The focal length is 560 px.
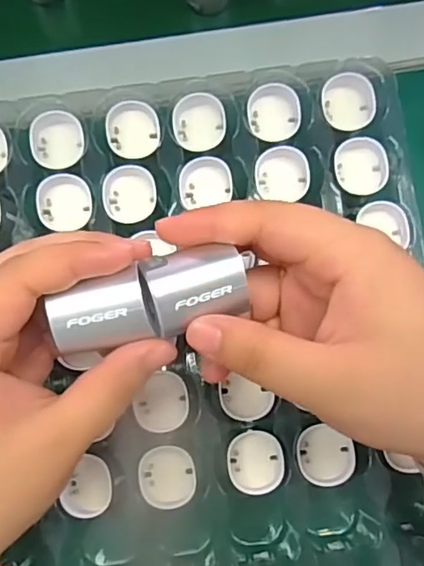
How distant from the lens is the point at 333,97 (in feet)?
1.035

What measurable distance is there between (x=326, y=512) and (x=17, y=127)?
265 millimetres

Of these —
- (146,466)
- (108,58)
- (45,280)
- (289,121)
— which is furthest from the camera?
(108,58)

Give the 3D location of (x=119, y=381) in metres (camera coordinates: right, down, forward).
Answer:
(-0.034, 0.036, 0.201)

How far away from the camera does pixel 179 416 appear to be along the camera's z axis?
274 mm

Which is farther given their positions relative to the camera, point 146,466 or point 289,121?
point 289,121

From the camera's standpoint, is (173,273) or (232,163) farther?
(232,163)

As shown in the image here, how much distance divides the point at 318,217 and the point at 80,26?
110.0cm

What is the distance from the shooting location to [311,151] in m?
0.297

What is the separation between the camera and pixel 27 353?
22.6 cm

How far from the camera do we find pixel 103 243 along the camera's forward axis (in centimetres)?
20.0

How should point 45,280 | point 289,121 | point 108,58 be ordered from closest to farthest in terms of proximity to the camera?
point 45,280, point 289,121, point 108,58

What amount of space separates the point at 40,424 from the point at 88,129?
0.552 ft

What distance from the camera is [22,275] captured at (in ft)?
0.616

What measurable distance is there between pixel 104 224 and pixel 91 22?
99.8 cm

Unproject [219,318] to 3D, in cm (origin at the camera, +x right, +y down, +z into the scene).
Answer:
(0.2, 1.3, 20.0)

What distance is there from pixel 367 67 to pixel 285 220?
152 millimetres

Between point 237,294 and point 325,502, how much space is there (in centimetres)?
16.2

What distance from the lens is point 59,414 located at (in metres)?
0.193

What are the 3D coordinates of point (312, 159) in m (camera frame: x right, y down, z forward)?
(0.052, -0.063, 0.297)

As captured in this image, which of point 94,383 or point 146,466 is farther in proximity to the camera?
point 146,466

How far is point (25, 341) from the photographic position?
0.225m

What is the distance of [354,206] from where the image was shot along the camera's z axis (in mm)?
303
